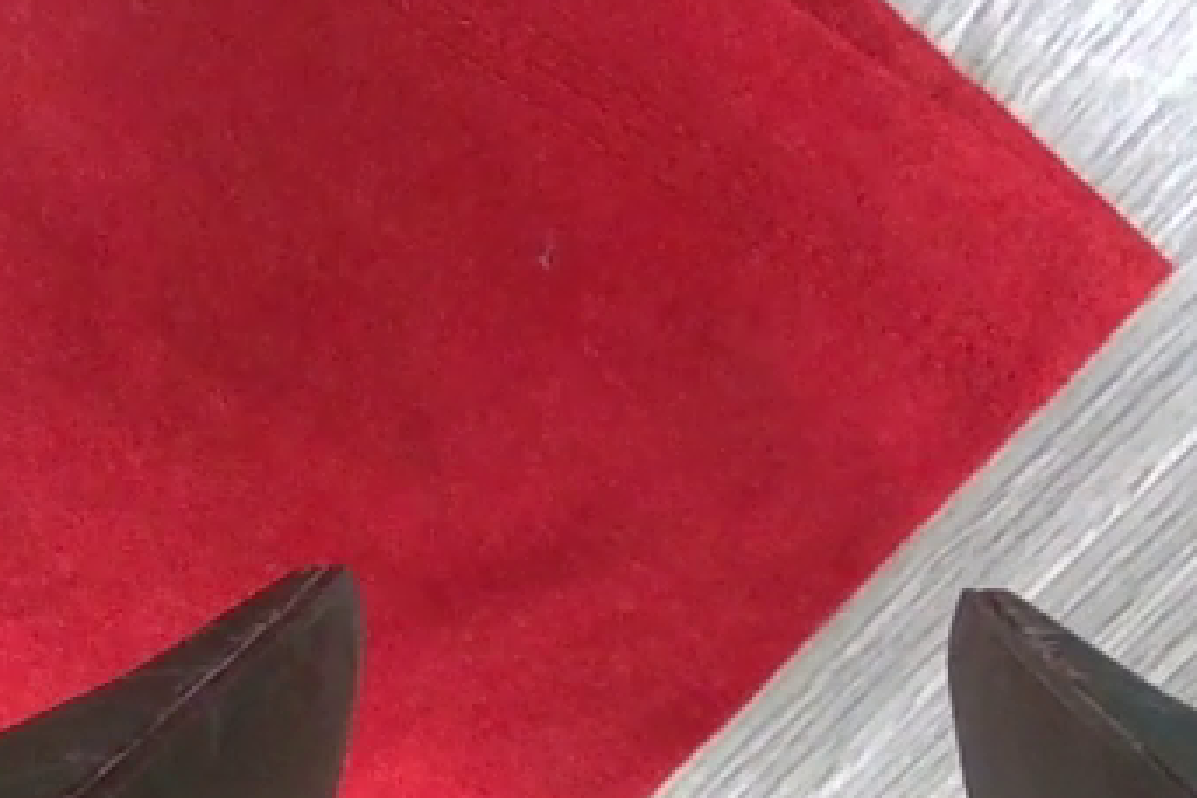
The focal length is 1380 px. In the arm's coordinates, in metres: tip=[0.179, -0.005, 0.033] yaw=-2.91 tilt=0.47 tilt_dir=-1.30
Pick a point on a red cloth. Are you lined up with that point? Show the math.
Red cloth: at (190, 117)
Where the gripper would land: (654, 533)
Error right in the image ~ -0.051 m
Error up in the image ~ 0.050 m
Image right, in the arm's axes = (cos(yaw), sin(yaw)) = (cos(-2.91), sin(-2.91)) = (-0.973, -0.230)
Image up, in the arm's axes = (-sin(yaw), cos(yaw)) = (0.230, -0.973)
Move = error right * image right + error up * image up = -0.051 * (-0.973, -0.230) + 0.050 * (0.230, -0.973) = (0.061, -0.037) m
Target = tip + move = (0.179, -0.005) + (0.061, -0.037) = (0.240, -0.042) m
Length of the move = sqrt(0.061**2 + (-0.037)**2) = 0.071 m
Lined up (within 0.02 m)? 0.071 >= 0.02, so no
